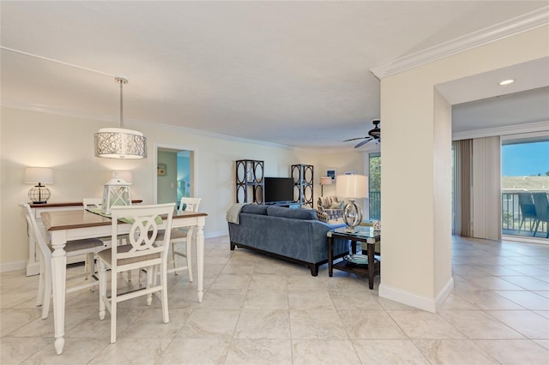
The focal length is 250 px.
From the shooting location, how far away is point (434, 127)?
2.34 m

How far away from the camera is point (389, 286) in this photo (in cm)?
264

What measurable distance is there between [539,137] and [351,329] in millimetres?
6023

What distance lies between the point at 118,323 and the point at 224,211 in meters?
3.98

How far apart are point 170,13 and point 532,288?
15.1 ft

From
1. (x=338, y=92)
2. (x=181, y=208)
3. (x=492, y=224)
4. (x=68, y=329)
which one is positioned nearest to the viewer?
(x=68, y=329)

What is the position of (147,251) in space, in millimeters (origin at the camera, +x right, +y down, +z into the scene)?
(-1070, 584, 2119)

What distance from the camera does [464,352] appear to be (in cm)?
179

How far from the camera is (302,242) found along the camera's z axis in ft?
11.4

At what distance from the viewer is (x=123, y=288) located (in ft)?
9.61

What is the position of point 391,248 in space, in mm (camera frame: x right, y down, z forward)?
(1214, 680, 2598)

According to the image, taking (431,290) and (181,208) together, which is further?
(181,208)

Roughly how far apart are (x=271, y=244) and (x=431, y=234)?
225 centimetres

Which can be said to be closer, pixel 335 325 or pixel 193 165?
pixel 335 325

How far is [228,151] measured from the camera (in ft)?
20.5

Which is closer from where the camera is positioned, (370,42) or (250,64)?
(370,42)

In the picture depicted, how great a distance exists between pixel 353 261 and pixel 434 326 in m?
1.19

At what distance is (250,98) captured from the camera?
355 centimetres

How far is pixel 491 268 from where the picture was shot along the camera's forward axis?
3.60m

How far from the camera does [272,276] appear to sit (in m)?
3.35

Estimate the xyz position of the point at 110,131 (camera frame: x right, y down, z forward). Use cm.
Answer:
(-165, -51, 251)

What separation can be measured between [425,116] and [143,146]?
2.90 meters

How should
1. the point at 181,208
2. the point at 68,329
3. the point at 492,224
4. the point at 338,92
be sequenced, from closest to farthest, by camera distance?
the point at 68,329
the point at 338,92
the point at 181,208
the point at 492,224
